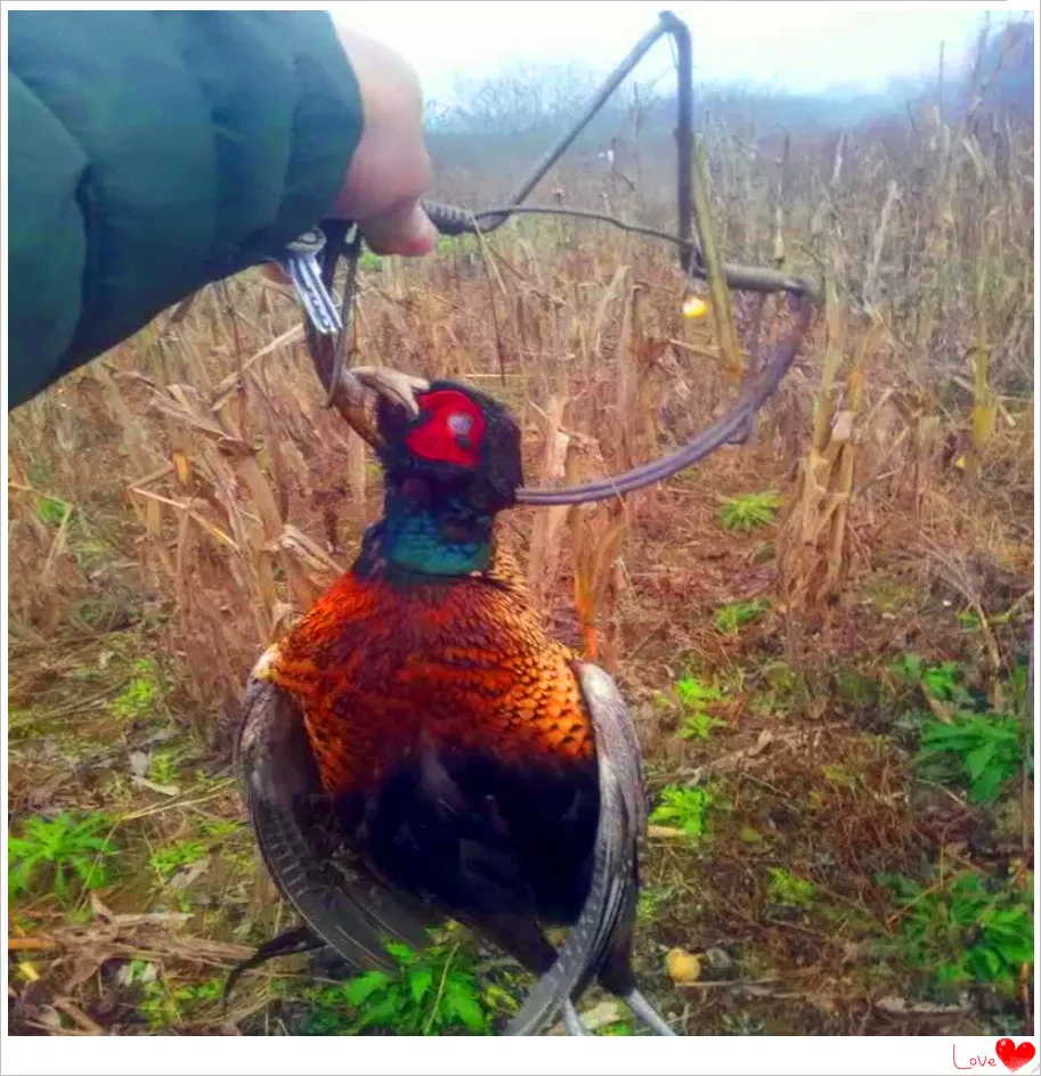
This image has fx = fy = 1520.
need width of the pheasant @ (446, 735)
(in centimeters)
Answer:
19.4 cm
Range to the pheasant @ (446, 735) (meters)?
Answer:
0.761 m
